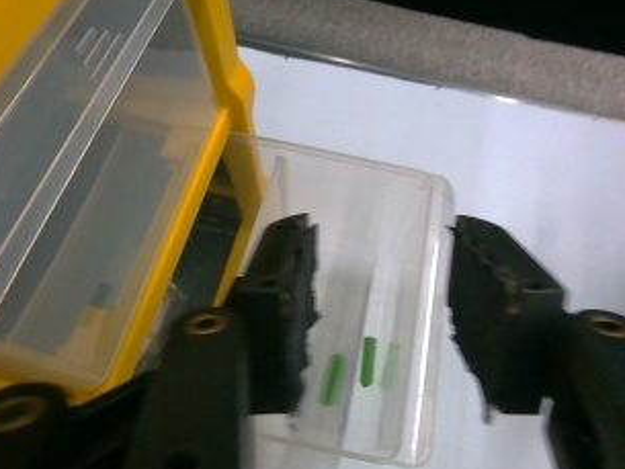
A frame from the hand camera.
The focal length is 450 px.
[request] How far is pixel 410,99 from me, looking through this camera?
[reply] 34.9 centimetres
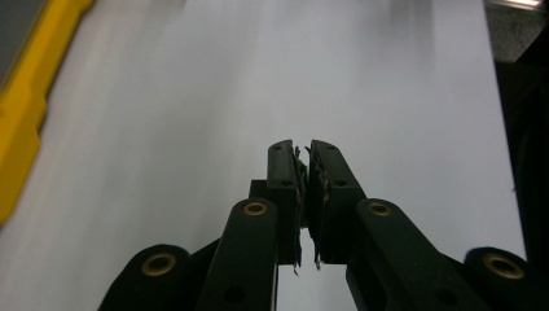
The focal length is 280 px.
[request] How far is pixel 390,135 from me, looking through this camera?
[reply] 20.8 centimetres
